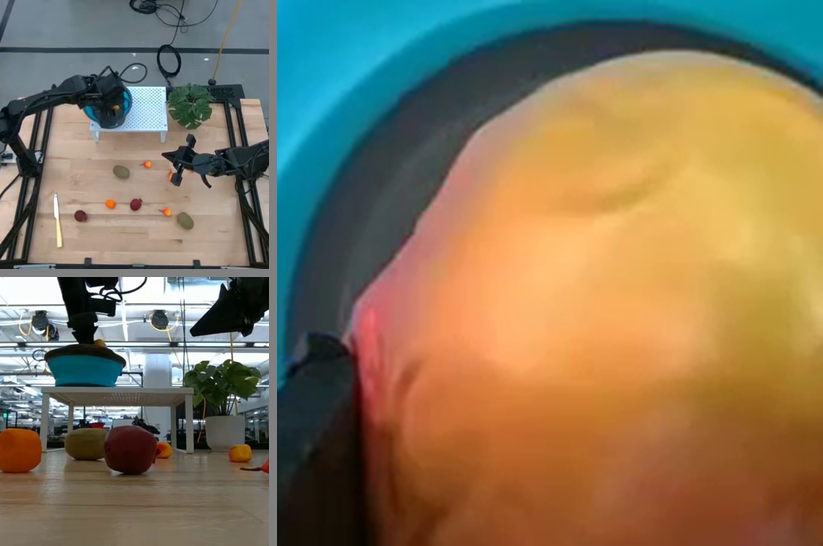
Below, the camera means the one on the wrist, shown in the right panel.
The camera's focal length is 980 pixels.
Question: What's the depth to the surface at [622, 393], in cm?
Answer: 7.3 centimeters.

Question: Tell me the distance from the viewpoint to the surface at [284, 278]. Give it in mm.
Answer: 199 millimeters.

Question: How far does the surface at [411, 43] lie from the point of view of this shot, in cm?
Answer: 17.1 centimeters.

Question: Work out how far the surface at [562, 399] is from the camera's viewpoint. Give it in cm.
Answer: 7.4 centimeters.

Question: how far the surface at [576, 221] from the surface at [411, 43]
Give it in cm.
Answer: 10.7 centimeters.

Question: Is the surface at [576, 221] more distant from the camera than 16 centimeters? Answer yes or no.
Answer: No.

